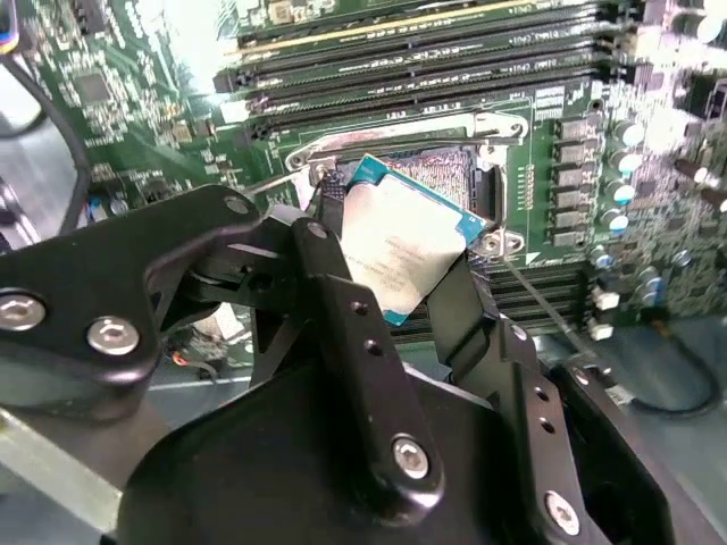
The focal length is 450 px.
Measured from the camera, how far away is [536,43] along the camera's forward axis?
16.6 cm

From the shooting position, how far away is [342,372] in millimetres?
71

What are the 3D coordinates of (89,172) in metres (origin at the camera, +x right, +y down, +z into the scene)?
(-0.113, -0.041, 0.185)

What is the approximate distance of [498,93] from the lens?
6.96 inches

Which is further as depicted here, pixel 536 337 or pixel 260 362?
pixel 536 337

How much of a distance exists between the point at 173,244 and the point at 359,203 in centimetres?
6.8

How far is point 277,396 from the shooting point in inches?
2.72

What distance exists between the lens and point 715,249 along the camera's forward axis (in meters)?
0.217

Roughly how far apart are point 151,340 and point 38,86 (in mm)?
169

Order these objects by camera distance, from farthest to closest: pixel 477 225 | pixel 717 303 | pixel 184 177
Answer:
pixel 717 303 > pixel 184 177 > pixel 477 225

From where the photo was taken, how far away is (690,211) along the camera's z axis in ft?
0.677

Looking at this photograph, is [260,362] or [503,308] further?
[503,308]

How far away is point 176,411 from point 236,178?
0.457ft

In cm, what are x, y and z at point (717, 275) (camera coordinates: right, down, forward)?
(18.0, 0.3, 22.5)

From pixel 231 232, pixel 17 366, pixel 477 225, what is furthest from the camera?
pixel 477 225

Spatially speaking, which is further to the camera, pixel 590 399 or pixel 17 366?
pixel 590 399

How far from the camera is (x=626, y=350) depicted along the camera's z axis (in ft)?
0.763

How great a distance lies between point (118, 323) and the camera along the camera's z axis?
6.3 cm

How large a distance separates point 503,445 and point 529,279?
0.160 m

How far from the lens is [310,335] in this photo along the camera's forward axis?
8.8 cm

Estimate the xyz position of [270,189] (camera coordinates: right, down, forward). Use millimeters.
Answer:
(-41, -37, 203)

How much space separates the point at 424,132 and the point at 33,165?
0.607 feet

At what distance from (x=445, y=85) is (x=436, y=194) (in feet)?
0.199
